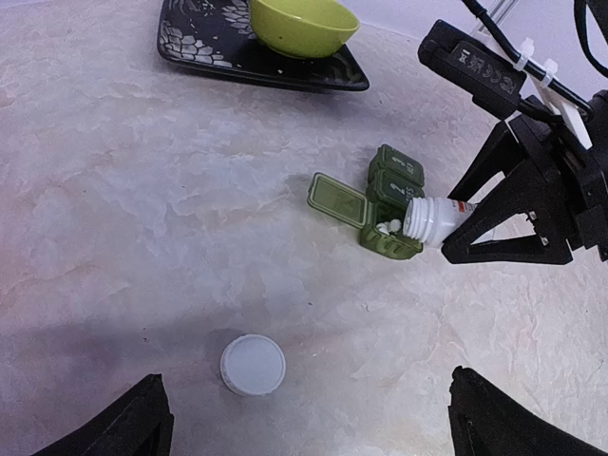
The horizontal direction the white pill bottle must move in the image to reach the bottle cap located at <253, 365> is left.
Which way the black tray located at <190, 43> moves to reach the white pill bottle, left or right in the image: right.
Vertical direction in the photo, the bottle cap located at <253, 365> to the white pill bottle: up.
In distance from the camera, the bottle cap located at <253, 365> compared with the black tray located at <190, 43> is closer.
